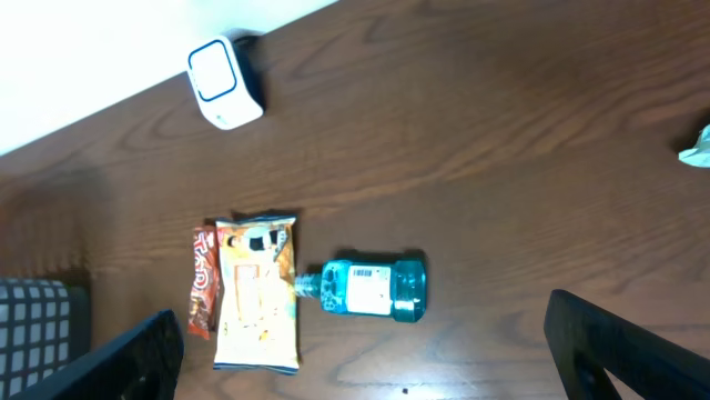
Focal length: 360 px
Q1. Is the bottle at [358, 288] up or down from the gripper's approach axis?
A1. down

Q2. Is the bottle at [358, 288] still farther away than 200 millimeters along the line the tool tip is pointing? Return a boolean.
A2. true

